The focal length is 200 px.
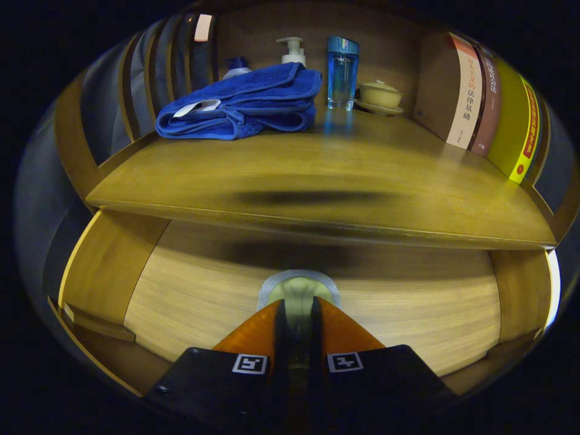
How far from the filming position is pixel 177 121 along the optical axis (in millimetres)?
176

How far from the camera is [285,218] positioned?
9.6 centimetres

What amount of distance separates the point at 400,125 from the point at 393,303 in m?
0.28

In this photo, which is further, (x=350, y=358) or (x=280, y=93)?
(x=280, y=93)

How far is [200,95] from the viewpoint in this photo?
16.5 cm

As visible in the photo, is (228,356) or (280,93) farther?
(280,93)

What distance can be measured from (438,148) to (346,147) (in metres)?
0.14

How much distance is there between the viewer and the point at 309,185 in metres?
0.11

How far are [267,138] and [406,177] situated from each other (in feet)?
0.42

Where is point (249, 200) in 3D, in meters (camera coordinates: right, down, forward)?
(-0.022, -0.010, 0.106)

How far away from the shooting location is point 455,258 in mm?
182

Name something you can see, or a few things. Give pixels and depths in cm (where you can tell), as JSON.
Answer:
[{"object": "saucer", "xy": [386, 110], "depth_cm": 26.3}, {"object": "countertop", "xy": [327, 176], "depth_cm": 12.1}, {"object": "pump bottle", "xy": [293, 51]}, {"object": "folded blue towel", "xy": [242, 104], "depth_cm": 15.3}, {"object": "blue glass bottle", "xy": [341, 72]}]

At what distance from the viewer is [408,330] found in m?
0.14

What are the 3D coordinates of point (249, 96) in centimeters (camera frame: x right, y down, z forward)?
(-4.0, -13.3, 15.4)

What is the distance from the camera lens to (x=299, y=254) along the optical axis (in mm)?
207

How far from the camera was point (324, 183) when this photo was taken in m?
0.12

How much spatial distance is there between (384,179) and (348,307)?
133 millimetres

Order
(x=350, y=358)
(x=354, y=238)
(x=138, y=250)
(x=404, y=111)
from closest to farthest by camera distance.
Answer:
(x=350, y=358), (x=354, y=238), (x=138, y=250), (x=404, y=111)
